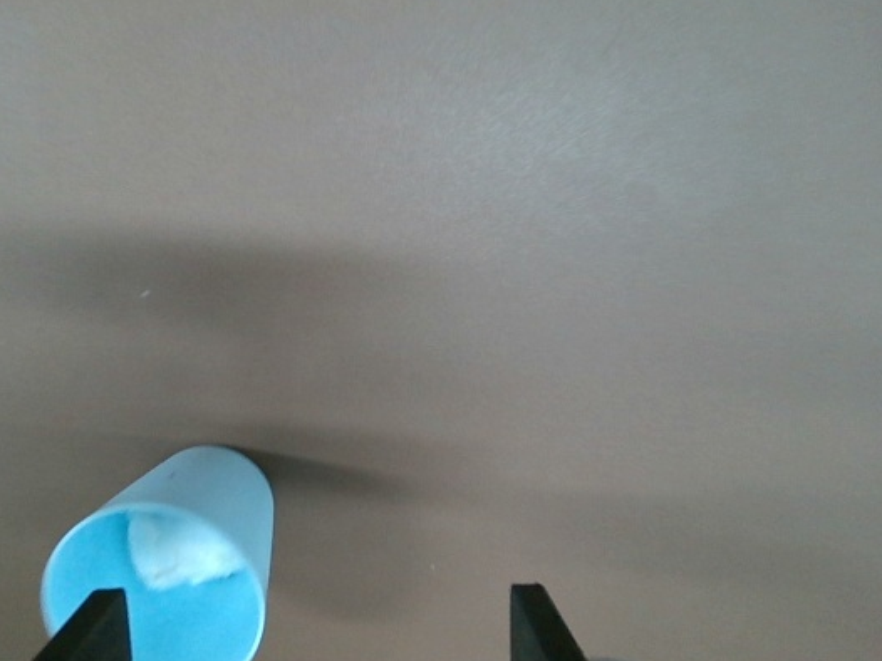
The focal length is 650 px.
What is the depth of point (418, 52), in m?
0.254
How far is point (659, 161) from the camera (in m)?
0.259
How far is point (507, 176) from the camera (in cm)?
26.3
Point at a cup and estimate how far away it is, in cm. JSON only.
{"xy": [183, 539], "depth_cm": 28.1}
